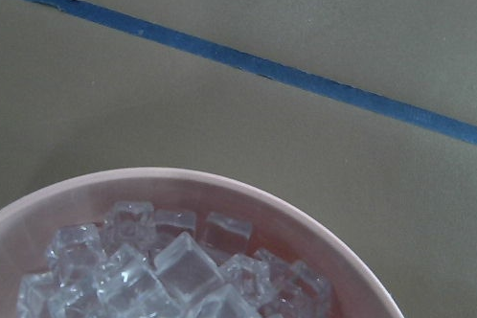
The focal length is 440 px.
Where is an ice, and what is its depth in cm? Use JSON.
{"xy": [187, 270], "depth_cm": 18.6}
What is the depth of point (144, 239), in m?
0.200
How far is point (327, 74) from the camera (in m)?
0.256
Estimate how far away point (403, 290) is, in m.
0.249
